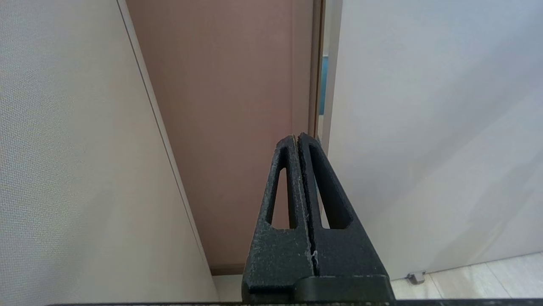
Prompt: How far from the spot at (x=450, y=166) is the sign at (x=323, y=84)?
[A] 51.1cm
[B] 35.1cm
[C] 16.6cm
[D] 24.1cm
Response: B

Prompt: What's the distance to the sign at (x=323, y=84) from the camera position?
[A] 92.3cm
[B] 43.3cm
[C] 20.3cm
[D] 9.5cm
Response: B

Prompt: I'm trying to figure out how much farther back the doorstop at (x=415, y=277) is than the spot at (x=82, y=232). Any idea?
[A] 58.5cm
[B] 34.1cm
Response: A

